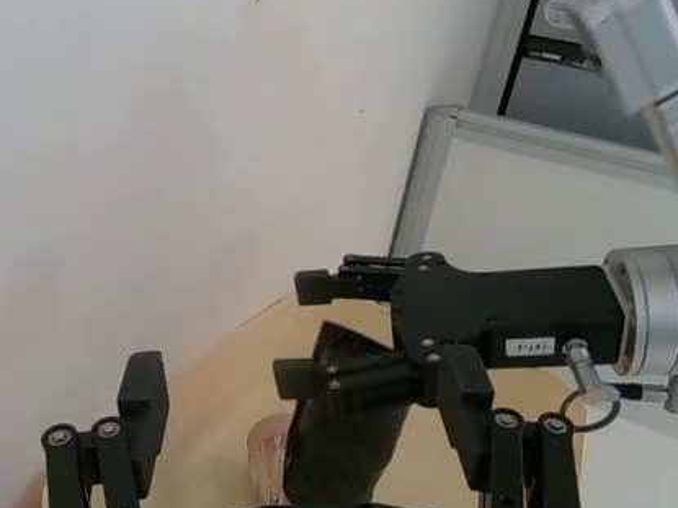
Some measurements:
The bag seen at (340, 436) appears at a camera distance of 0.273 metres.
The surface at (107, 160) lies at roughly 0.283 metres from the camera.
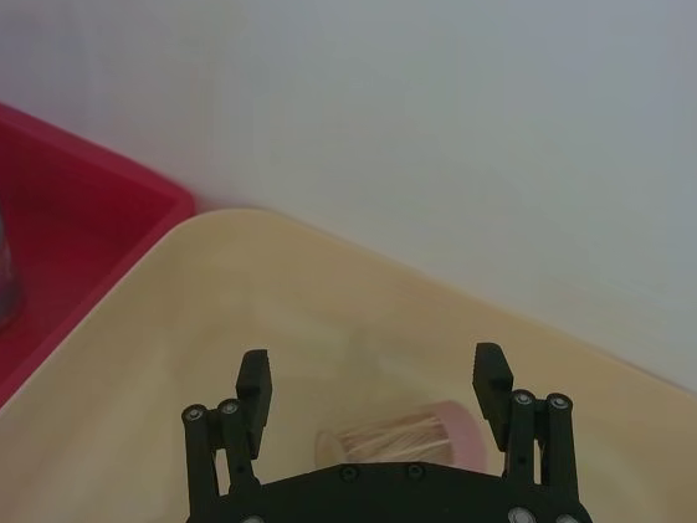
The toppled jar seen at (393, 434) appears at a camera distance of 0.266 metres.
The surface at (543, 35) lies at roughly 0.181 metres from the camera.
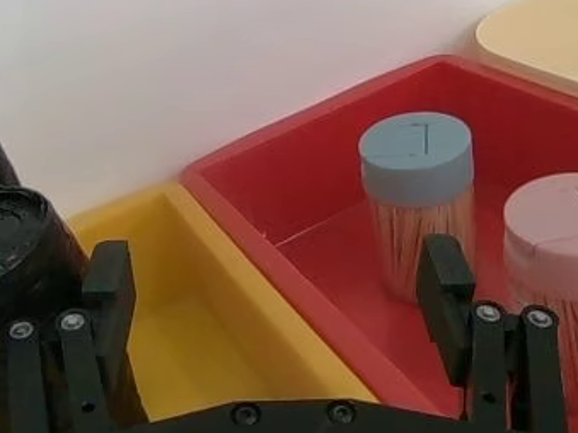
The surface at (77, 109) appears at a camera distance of 0.317 metres.
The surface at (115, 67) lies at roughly 0.318 metres from the camera.
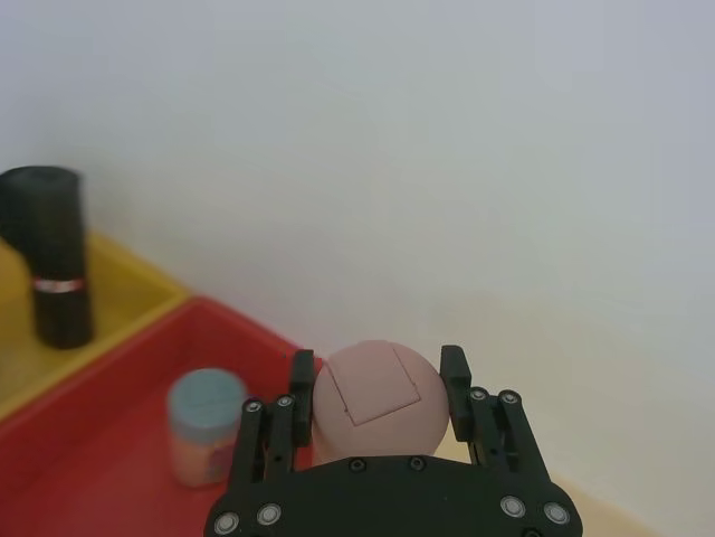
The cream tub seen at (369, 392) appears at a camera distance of 0.155 metres.
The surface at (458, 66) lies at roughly 0.248 metres from the camera.
